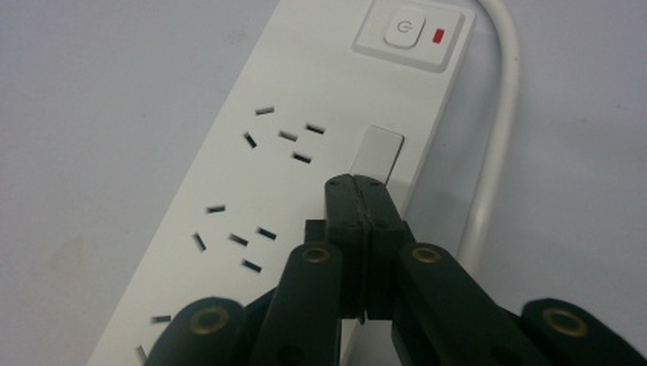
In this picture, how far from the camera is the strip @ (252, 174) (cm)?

Approximately 13.0 centimetres

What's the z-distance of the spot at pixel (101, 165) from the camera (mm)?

Approximately 177 millimetres

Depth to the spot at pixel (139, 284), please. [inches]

Approximately 5.0 inches

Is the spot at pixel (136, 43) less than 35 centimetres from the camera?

Yep

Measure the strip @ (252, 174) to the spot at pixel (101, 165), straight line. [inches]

Approximately 4.0 inches

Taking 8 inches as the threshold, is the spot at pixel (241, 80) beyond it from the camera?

Nope

